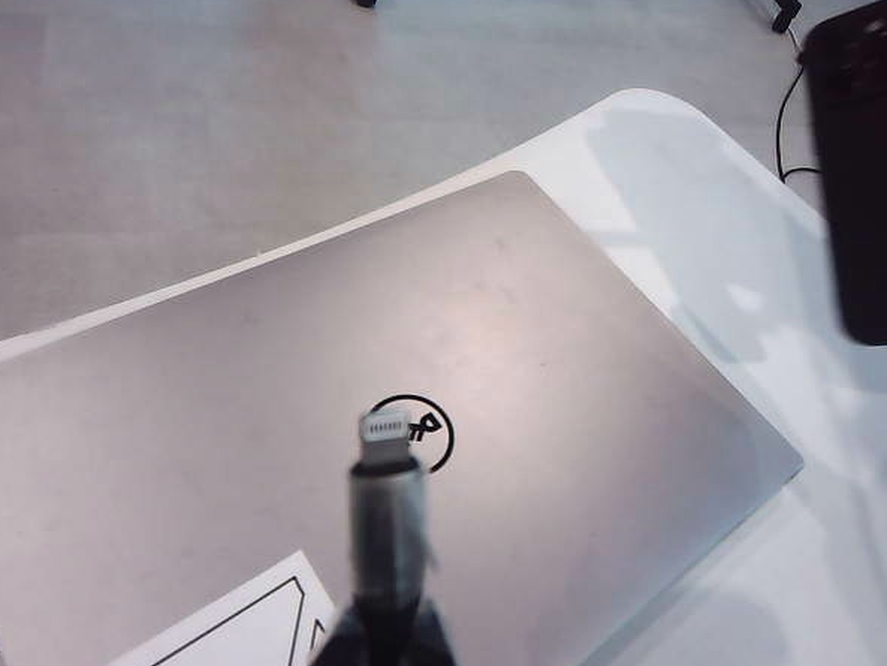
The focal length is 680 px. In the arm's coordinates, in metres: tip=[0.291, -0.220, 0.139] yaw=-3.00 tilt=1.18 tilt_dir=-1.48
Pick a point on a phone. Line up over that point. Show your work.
Phone: pixel (860, 59)
Where the gripper would land: (390, 625)
Gap right in the image: about 0.202 m
Gap up in the image: about 0.286 m
Image right, in the arm's axes = (cos(yaw), sin(yaw)) = (cos(-3.00), sin(-3.00)) = (-0.990, -0.141)
Image up, in the arm's axes = (-sin(yaw), cos(yaw)) = (0.141, -0.990)
Move = gap right * image right + gap up * image up = 0.202 * (-0.990, -0.141) + 0.286 * (0.141, -0.990) = (-0.160, -0.312) m
Target = tip + move = (0.291, -0.220) + (-0.160, -0.312) = (0.131, -0.532) m
Distance to move = sqrt((-0.160)^2 + (-0.312)^2) = 0.351 m
Already lined up (within 0.02 m)? 0.351 >= 0.02, so no
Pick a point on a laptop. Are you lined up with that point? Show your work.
Laptop: pixel (166, 449)
Where the gripper would land: (390, 625)
Gap right in the image: about -0.086 m
Gap up in the image: about 0.107 m
Image right, in the arm's axes = (cos(yaw), sin(yaw)) = (cos(-3.00), sin(-3.00)) = (-0.990, -0.141)
Image up, in the arm's axes = (-sin(yaw), cos(yaw)) = (0.141, -0.990)
Move = gap right * image right + gap up * image up = -0.086 * (-0.990, -0.141) + 0.107 * (0.141, -0.990) = (0.100, -0.094) m
Target = tip + move = (0.291, -0.220) + (0.100, -0.094) = (0.391, -0.314) m
Distance to move = sqrt(0.100^2 + (-0.094)^2) = 0.137 m
Lined up (within 0.02 m)? 0.137 >= 0.02, so no
